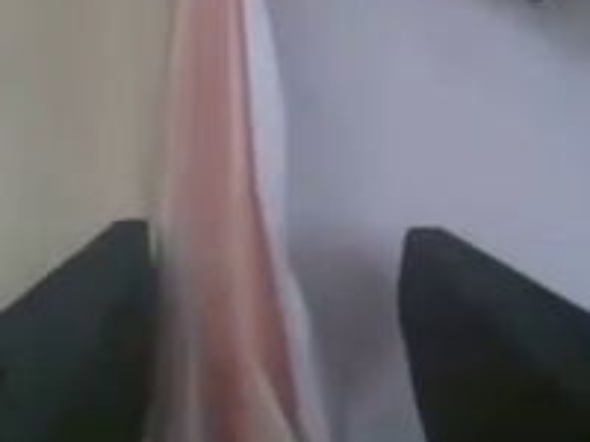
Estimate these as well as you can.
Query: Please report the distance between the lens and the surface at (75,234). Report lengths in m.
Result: 0.108 meters
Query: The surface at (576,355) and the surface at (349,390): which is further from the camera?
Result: the surface at (349,390)
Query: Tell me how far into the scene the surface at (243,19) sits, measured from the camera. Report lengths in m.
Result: 0.119 meters
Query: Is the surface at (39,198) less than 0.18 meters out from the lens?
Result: yes
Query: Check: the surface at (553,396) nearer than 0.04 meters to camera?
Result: no
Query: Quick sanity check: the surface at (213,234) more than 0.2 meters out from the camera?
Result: no
